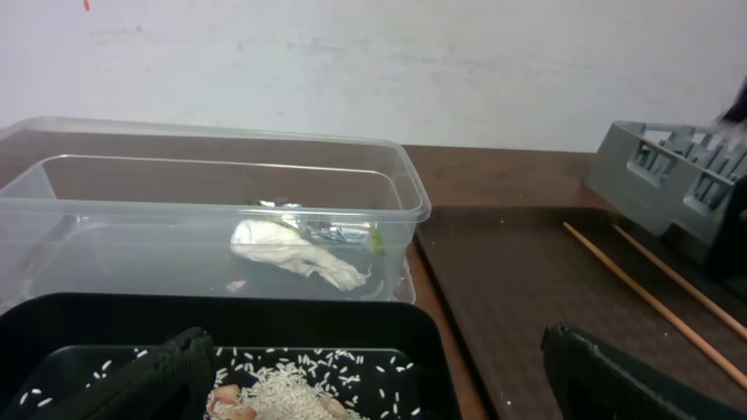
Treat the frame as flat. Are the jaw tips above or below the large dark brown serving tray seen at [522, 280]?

In the frame, the jaw tips are below the large dark brown serving tray seen at [522, 280].

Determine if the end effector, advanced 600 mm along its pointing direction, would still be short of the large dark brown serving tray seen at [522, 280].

no

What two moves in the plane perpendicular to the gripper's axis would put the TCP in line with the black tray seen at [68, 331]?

The alignment correction needed for the black tray seen at [68, 331] in the gripper's frame is 203 mm left and 108 mm down.

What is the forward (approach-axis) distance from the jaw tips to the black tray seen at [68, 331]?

It's 115 mm.

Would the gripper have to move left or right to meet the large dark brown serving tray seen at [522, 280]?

That's right.

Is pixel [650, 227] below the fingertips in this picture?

No.

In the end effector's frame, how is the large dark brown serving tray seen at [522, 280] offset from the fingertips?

Go 145 mm right, 156 mm down and 237 mm forward.

